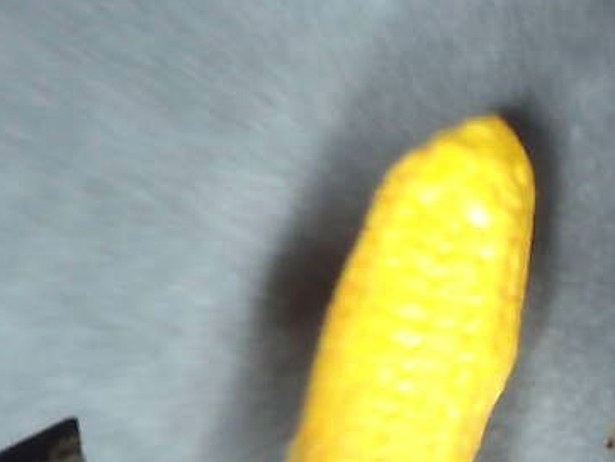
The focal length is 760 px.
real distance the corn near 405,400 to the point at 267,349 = 46 mm
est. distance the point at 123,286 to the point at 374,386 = 70 mm
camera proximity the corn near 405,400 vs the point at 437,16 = The corn near 405,400
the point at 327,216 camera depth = 174 mm
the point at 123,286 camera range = 179 mm
